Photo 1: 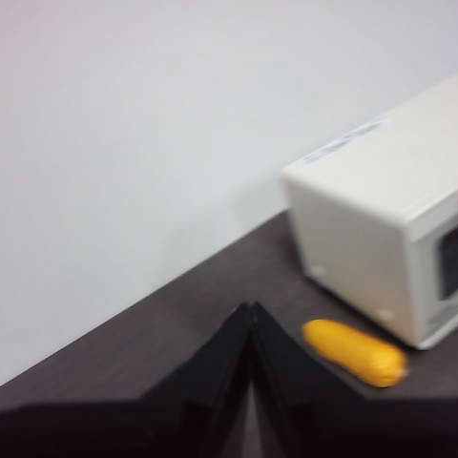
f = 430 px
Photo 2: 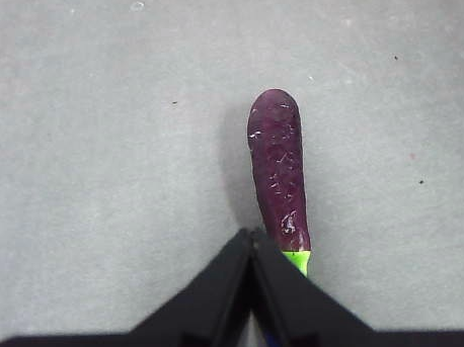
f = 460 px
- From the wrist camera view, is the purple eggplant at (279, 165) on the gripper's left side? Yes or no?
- no
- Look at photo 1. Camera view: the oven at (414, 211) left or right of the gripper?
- right
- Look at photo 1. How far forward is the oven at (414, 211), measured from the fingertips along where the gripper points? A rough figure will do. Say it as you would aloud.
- two hundred ninety-eight millimetres
